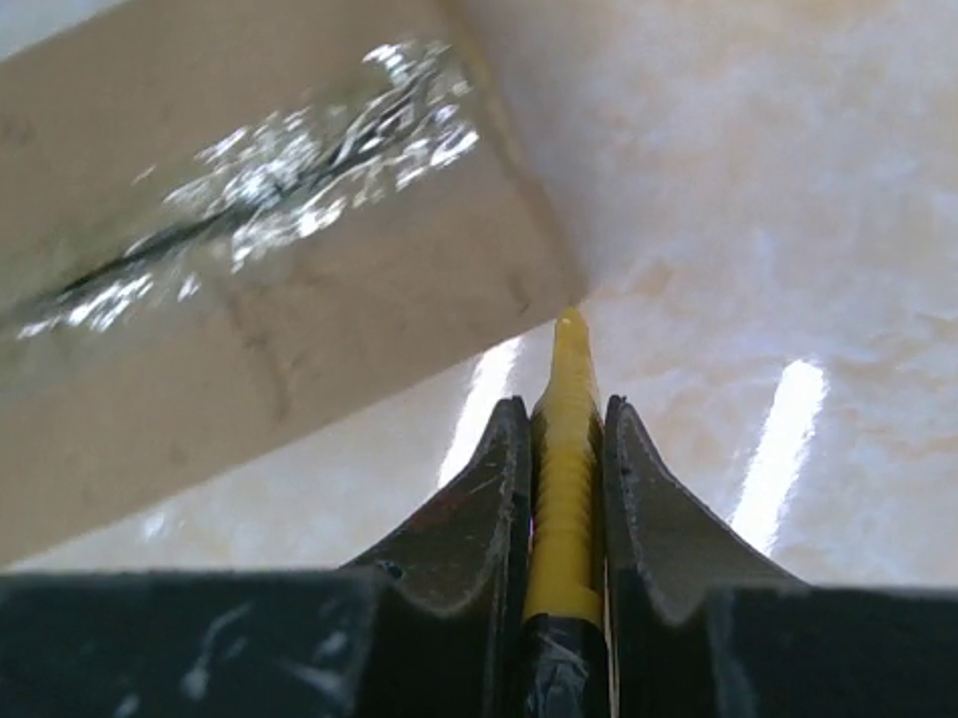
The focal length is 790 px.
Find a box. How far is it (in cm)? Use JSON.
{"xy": [83, 422], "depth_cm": 28.4}
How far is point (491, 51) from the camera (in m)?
0.38
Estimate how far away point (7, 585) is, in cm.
3.4
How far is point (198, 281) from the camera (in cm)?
28.0
